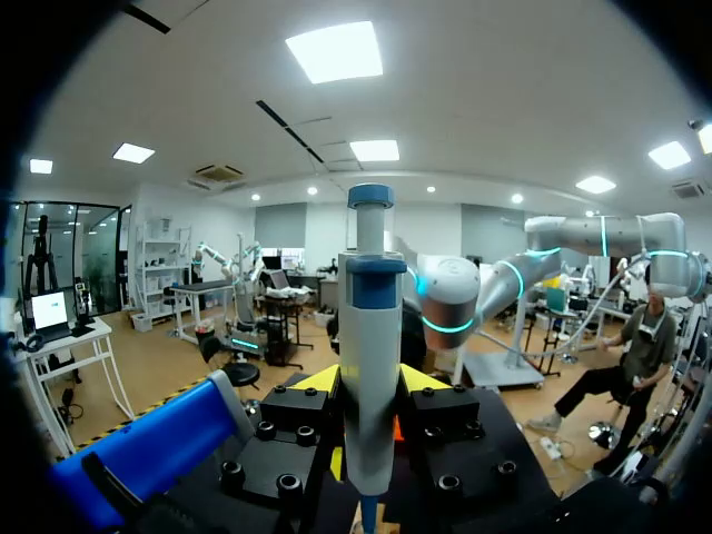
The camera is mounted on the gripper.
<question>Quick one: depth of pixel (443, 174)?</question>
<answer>approx. 340.3 cm</answer>
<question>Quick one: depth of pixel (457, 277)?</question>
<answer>approx. 34.2 cm</answer>
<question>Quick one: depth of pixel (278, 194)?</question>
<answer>approx. 466.1 cm</answer>
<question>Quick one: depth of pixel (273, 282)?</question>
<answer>approx. 237.6 cm</answer>
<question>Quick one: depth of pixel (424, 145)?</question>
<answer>approx. 262.1 cm</answer>
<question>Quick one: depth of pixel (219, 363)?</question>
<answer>approx. 212.0 cm</answer>
